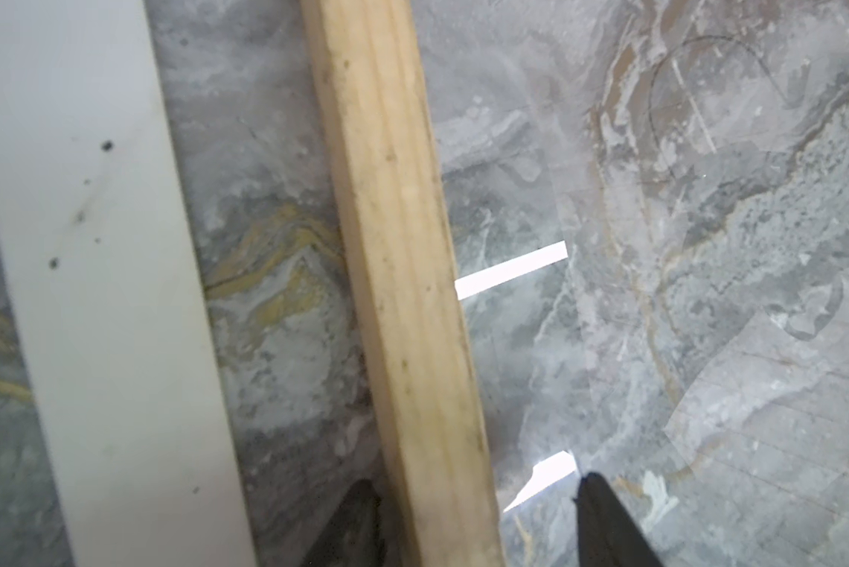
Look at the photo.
Query: Which way must you shift to be aligned with the pane near (x=783, y=262): left or right?
Result: Aligning the TCP with the pane near (x=783, y=262) requires a shift to the right.
Query: How deep is the pane near (x=783, y=262) relative to the fingertips, in the gripper's pointing direction in cm?
Result: Ignoring sideways offset, the pane near (x=783, y=262) is ahead of the fingertips along the gripper's axis by 6.2 centimetres.
